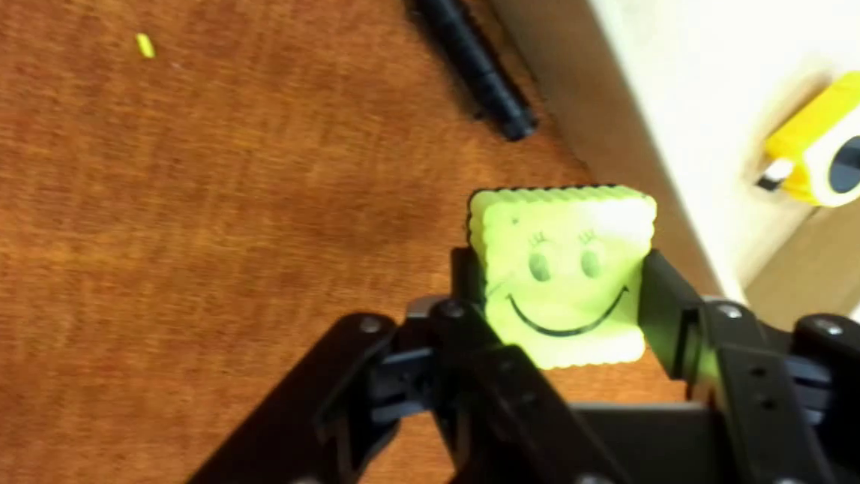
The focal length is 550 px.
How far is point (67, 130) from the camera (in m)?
0.156
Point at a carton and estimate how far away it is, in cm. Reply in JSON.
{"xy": [588, 79], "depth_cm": 18.6}
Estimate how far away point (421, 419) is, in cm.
24.4
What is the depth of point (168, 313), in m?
0.182
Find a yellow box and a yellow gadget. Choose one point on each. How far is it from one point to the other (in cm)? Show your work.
Yellow box: pixel (564, 288), depth ≈ 14.8 cm
Yellow gadget: pixel (840, 139), depth ≈ 26.8 cm
Offset across the image ≈ 16.7 cm
Depth offset = 26.8 − 14.8 = 12.0 cm
Total distance = √(offset across the image² + depth offset²) = √(16.7² + 12.0²) = 20.6 cm
